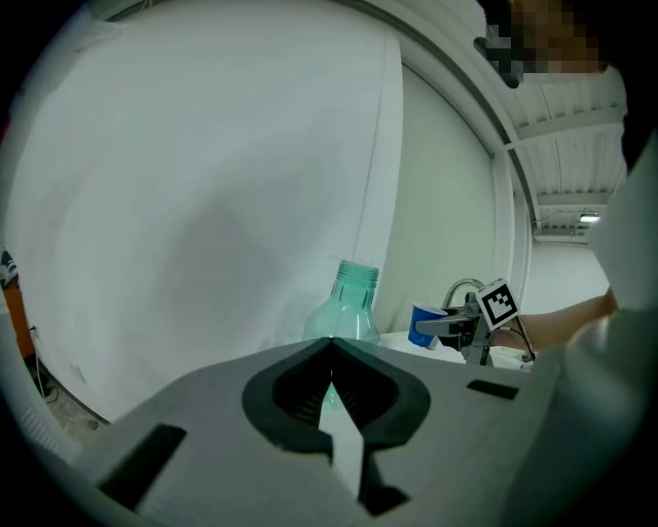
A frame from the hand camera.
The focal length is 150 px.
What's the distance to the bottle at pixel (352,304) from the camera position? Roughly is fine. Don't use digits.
twenty-two centimetres
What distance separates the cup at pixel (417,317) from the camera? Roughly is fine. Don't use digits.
twenty-seven centimetres
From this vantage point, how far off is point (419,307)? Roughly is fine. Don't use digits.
twenty-eight centimetres
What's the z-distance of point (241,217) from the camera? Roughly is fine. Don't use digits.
twenty-eight centimetres
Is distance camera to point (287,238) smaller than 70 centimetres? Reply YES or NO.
YES
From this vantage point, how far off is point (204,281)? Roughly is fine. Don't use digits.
twenty-six centimetres
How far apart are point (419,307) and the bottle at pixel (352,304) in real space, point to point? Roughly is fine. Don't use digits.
sixteen centimetres
